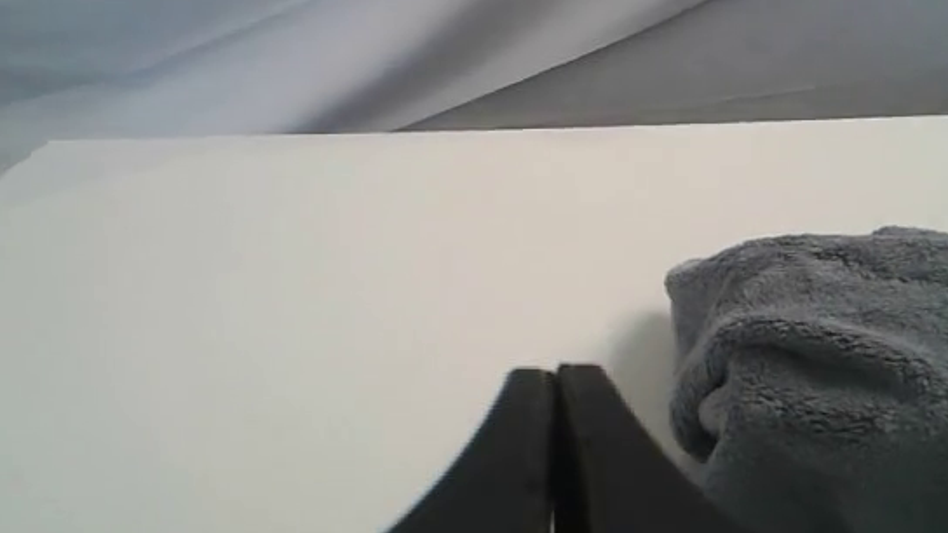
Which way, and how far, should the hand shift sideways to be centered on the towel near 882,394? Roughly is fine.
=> Right by 10 centimeters.
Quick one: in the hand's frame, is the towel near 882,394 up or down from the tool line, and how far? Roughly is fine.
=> Down by 7 centimeters.
